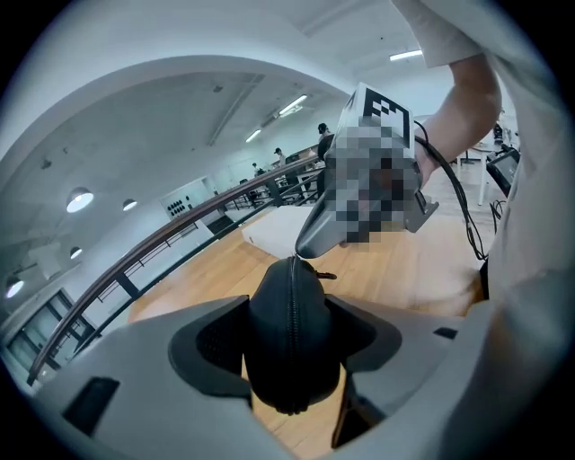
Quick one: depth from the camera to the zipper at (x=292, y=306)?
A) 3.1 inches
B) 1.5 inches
A) 3.1 inches
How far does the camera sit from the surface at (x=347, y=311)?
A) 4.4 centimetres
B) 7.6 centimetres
B) 7.6 centimetres
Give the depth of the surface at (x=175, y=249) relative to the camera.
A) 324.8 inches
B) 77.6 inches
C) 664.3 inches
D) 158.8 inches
D) 158.8 inches
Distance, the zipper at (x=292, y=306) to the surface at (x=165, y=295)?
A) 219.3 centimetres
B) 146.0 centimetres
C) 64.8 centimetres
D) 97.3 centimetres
C) 64.8 centimetres
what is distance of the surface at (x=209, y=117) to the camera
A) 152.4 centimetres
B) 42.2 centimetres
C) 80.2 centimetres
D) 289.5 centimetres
D) 289.5 centimetres
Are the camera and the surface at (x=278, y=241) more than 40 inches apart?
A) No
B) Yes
A) No
